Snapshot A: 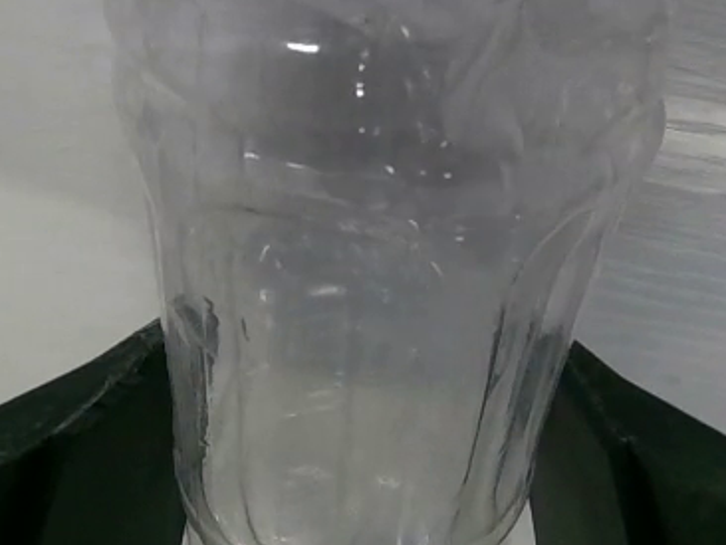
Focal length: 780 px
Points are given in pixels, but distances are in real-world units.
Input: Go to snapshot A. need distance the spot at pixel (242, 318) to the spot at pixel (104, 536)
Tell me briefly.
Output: approx 0.058 m
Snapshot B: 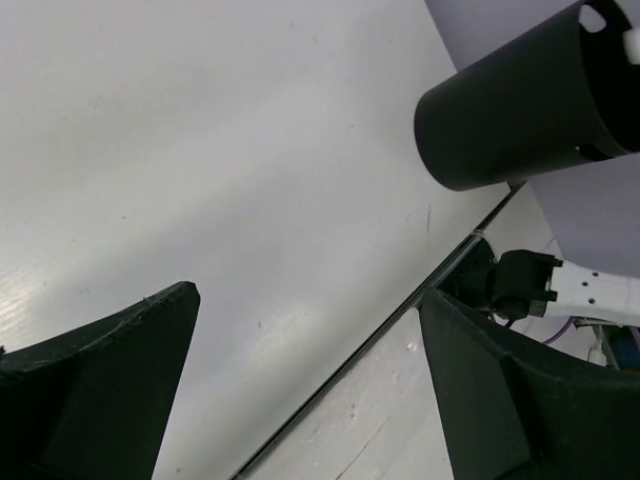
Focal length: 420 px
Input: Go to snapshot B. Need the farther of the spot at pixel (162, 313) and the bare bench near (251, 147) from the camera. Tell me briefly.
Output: The bare bench near (251, 147) is the farther one.
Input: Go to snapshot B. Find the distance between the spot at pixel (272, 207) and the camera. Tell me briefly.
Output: I'd estimate 0.482 m.
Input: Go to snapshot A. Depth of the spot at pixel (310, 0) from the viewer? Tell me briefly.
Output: 0.122 m, roughly.
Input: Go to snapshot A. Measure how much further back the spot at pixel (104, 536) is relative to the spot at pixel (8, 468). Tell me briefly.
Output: Roughly 0.023 m.
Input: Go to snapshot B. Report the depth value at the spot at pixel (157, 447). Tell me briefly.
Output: The camera is 0.119 m from the spot at pixel (157, 447).
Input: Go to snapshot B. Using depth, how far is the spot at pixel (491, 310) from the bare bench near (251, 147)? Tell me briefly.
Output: They're about 0.386 m apart.
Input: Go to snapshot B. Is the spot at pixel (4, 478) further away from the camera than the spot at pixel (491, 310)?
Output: no
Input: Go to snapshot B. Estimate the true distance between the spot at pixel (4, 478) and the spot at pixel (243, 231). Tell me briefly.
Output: Close to 0.396 m.
